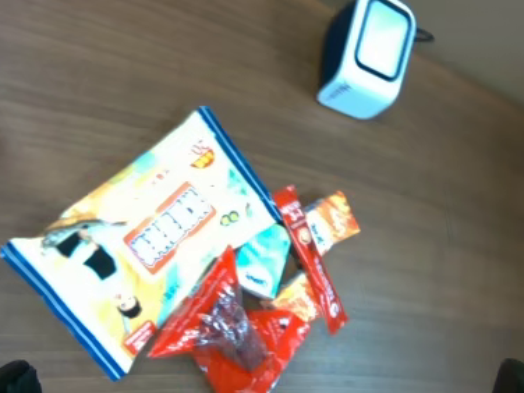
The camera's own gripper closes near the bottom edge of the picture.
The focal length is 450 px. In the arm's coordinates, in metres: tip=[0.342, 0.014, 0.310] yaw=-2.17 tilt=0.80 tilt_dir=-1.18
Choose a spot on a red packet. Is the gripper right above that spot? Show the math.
Red packet: pixel (332, 312)
Going straight down, the gripper lands at: (74, 329)
Error right in the picture ≈ 0.246 m
Error up in the picture ≈ 0.014 m
Picture right, in the arm's axes = (cos(yaw), sin(yaw)) = (cos(-2.17), sin(-2.17)) = (-0.564, -0.826)
Picture up, in the arm's axes = (-sin(yaw), cos(yaw)) = (0.826, -0.564)
Move = error right × picture right + error up × picture up = 0.246 × (-0.564, -0.826) + 0.014 × (0.826, -0.564) = (-0.127, -0.211) m
Target = tip + move = (0.342, 0.014) + (-0.127, -0.211) = (0.215, -0.197) m
Length of the move = √((-0.127)² + (-0.211)²) = 0.246 m
Lined up (within 0.02 m)? 0.246 ≥ 0.02, so no
